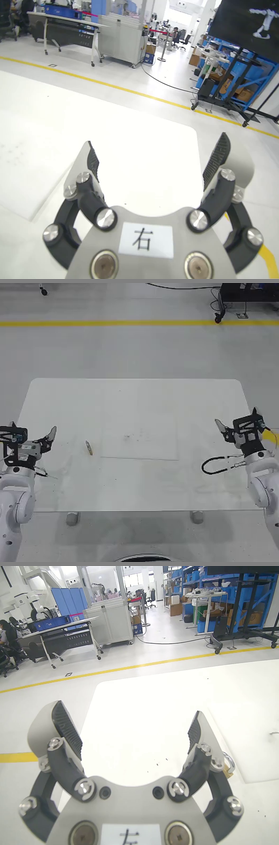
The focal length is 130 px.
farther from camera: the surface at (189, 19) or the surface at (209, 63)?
The surface at (189, 19).

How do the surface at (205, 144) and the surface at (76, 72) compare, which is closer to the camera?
The surface at (205, 144).

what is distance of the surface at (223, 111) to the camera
2.23 m.

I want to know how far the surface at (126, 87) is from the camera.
2.20 m.

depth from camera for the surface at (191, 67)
3.93 m.

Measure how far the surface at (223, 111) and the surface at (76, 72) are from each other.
2.85 m.

